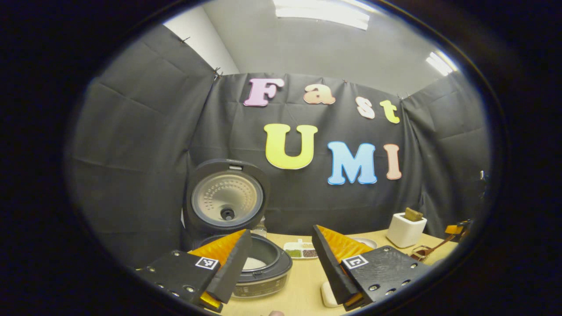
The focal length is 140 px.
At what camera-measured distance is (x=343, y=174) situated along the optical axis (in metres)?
0.868

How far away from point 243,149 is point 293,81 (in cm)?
82.3

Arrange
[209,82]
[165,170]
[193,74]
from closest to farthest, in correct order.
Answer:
[165,170], [193,74], [209,82]

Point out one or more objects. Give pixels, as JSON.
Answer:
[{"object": "rice cooker", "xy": [257, 272]}]

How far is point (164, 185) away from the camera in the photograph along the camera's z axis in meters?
0.596

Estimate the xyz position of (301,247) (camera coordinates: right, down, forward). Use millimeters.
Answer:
(96, 470, 552)

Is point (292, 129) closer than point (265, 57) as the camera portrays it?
Yes

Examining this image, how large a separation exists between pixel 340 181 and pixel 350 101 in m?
0.755

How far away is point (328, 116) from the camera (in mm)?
963

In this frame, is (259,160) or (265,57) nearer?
(259,160)

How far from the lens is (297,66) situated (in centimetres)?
211.7

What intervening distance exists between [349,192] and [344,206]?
11.9cm

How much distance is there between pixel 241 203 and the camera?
1.383ft

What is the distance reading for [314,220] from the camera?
81.2 centimetres

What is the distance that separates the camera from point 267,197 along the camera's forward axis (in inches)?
17.37

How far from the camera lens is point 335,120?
94.9 cm

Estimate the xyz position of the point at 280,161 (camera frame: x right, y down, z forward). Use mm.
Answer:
(-5, 3, 883)

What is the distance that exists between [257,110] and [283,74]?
1.801ft
